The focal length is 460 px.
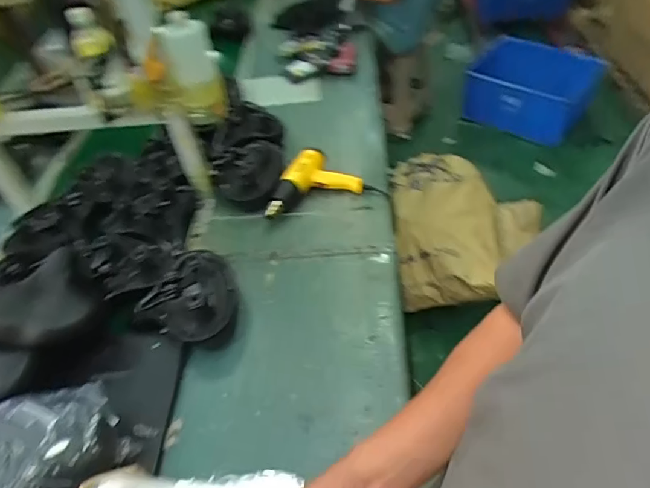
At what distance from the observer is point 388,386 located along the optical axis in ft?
2.990

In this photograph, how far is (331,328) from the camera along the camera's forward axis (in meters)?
1.000

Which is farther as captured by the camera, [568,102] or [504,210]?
[568,102]

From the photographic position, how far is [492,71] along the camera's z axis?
97.04 inches

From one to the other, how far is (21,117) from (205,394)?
2.767ft

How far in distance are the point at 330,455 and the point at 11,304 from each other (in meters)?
0.682

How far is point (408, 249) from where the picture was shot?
1666 mm

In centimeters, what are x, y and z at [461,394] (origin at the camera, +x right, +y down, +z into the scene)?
(13.5, 14.8, 45.6)

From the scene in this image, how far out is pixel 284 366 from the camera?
0.931m

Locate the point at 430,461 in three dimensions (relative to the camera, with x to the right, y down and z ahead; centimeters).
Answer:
(10.2, 21.0, 44.8)

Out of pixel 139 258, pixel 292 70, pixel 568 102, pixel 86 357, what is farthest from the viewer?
pixel 568 102

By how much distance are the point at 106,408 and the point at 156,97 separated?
66.0cm

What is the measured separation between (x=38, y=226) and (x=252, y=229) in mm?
518

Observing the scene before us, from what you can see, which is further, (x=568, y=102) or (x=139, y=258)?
(x=568, y=102)

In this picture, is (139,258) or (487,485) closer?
(487,485)

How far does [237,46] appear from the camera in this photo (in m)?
1.703

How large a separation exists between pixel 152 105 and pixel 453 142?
78.71 inches

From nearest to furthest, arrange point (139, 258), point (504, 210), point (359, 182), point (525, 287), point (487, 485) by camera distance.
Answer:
point (487, 485)
point (525, 287)
point (139, 258)
point (359, 182)
point (504, 210)

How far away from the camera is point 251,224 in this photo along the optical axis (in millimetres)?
1201

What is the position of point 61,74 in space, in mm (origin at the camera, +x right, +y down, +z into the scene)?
(-1046, -674, 1843)

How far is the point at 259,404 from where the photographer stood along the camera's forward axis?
885mm

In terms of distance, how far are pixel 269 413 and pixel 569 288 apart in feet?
2.346

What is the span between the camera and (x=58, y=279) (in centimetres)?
92.1
